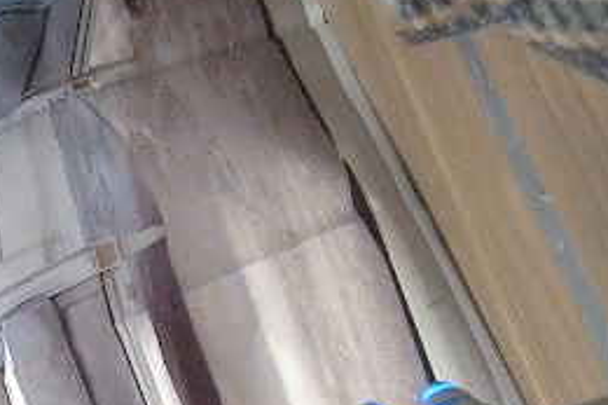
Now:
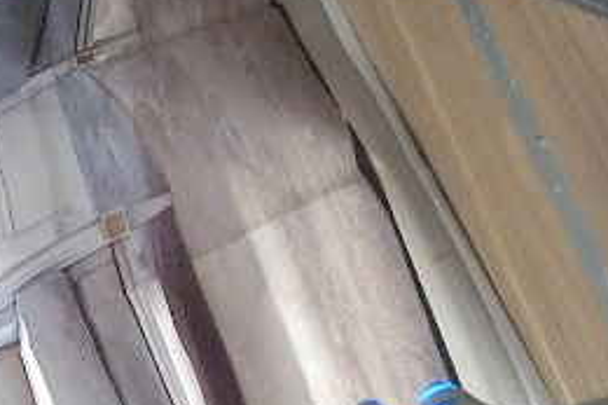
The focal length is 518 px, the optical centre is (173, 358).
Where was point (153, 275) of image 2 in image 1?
[142, 307]
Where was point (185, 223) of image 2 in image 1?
[177, 256]
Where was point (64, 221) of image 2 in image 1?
[53, 248]
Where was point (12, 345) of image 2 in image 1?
out of view
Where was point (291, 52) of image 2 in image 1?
[288, 87]
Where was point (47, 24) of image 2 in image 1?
[43, 48]
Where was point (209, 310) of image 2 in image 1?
[199, 345]
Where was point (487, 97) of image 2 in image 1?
[488, 146]
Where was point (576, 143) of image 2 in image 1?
[581, 202]
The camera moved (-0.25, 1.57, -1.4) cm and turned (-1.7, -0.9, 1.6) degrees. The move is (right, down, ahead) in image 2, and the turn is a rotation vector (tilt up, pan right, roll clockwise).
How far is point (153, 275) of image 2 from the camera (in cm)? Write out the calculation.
Match in image 1: (142, 307)
Lens distortion: small, but non-square pixels can throw off triangulation
Estimated depth ≈ 48.6 cm
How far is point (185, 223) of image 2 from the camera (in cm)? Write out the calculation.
Match in image 1: (177, 256)
Lens distortion: small, but non-square pixels can throw off triangulation
Estimated depth ≈ 48.2 cm
